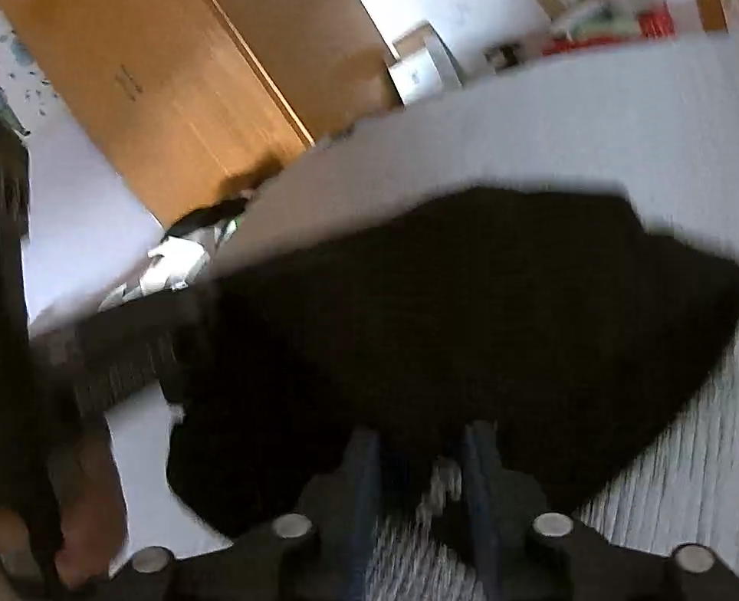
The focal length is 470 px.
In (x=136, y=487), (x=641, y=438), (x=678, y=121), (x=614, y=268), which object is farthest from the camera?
(x=136, y=487)

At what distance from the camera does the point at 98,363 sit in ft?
0.340

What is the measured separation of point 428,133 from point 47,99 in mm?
1493

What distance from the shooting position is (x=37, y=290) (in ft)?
4.039

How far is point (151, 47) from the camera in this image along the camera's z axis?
3.191 feet

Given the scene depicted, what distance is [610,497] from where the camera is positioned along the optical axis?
0.137 metres

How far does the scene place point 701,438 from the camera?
0.130m

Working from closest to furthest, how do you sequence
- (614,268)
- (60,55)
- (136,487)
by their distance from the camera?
(614,268) → (136,487) → (60,55)

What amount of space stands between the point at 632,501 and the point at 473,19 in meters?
1.392

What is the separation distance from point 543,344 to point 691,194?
14.2 cm

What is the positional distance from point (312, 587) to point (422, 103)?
0.565 meters

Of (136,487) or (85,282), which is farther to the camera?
(85,282)

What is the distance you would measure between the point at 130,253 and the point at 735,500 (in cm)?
171.5

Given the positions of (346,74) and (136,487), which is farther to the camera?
(346,74)

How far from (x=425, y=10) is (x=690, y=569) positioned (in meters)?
1.487

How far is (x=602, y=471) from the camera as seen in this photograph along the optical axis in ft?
0.468

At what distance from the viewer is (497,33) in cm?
117.8

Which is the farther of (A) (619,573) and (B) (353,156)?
(B) (353,156)

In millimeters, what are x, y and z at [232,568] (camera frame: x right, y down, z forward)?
(-25, 46, 70)

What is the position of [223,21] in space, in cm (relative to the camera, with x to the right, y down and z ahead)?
(-34.0, -61.2, 87.5)

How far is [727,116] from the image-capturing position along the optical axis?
9.14 inches

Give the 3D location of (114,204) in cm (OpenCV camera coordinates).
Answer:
(-90.1, -33.5, 145.2)

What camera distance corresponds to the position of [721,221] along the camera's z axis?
0.606ft
